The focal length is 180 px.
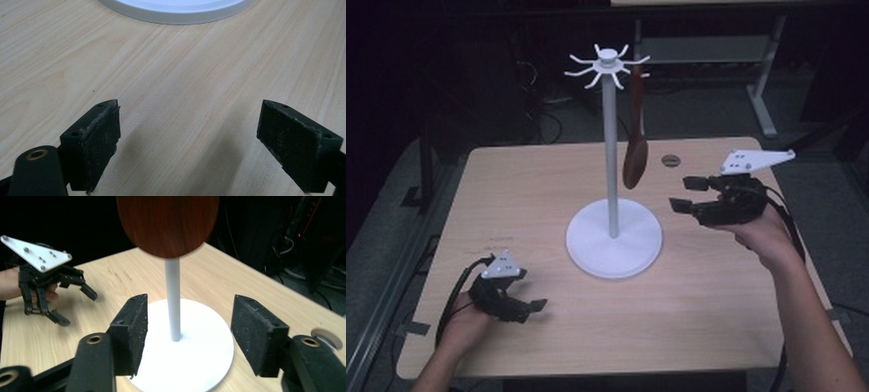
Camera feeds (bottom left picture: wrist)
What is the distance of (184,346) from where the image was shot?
0.31 m

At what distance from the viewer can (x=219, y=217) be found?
1354 mm

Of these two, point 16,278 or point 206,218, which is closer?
point 206,218

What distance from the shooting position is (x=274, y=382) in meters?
0.28

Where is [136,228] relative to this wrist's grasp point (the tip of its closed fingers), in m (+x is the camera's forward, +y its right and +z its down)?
(0.049, -0.042, -0.066)

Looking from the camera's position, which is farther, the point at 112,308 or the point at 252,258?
the point at 252,258

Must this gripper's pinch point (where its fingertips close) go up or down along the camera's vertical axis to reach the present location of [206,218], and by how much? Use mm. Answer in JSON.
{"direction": "up", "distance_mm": 73}

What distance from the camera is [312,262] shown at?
1364 millimetres

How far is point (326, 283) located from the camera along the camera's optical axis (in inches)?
59.30

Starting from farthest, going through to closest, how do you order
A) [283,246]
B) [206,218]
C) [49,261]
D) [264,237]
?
[283,246]
[264,237]
[49,261]
[206,218]

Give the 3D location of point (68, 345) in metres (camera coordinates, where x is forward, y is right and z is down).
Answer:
(0.332, -0.197, 0.098)

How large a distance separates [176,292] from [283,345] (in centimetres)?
17.7

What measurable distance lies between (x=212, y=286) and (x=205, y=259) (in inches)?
5.07

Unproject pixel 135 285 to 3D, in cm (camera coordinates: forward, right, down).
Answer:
(45.9, -9.7, -2.2)

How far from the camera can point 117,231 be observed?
110.6 centimetres

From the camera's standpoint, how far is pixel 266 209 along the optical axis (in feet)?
3.77

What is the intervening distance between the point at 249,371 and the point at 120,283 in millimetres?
353

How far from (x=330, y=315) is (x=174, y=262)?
37.9cm

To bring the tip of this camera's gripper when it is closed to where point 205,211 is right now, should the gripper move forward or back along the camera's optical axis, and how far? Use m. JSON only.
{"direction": "forward", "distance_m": 0.040}

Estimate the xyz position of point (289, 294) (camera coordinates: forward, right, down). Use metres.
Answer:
(0.424, 0.280, 0.001)

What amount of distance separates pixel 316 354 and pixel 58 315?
0.37 meters

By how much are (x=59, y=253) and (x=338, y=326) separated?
0.55 metres

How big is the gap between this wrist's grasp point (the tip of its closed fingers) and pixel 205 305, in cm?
28.1

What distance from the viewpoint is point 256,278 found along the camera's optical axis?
471mm

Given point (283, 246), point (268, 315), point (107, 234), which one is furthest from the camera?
point (283, 246)

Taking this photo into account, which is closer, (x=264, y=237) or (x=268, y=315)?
(x=268, y=315)

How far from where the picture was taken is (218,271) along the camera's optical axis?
49.7 centimetres
